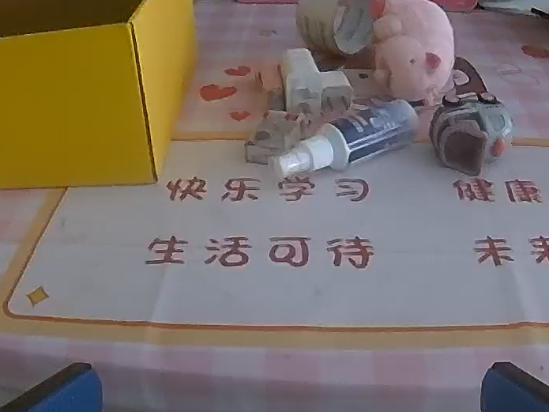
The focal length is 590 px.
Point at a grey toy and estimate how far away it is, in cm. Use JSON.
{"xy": [471, 136], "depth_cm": 39.4}
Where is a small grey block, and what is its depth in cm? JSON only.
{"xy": [273, 136], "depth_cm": 42.7}
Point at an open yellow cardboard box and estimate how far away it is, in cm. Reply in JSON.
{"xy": [24, 96], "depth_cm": 36.0}
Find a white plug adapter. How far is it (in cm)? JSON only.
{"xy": [313, 85], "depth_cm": 45.6}
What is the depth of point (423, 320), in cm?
30.7
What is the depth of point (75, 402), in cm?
10.7
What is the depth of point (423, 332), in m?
0.302
